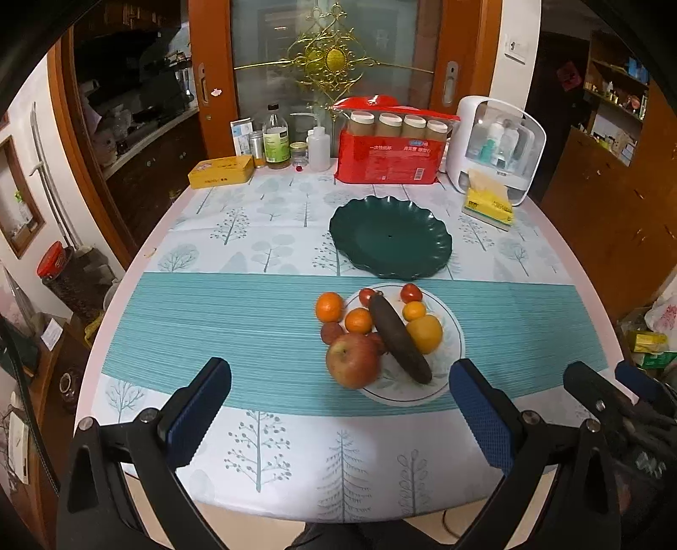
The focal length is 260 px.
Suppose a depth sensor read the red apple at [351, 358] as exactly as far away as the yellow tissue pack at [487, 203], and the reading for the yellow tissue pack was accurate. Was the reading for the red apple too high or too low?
Too high.
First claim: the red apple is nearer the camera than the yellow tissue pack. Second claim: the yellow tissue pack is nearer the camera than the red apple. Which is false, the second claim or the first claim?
The second claim.
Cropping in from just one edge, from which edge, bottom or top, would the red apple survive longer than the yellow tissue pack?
Top.
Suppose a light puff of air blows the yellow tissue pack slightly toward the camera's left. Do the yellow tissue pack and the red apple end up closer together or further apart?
Closer together.
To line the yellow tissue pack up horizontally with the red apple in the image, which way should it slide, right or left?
Left.
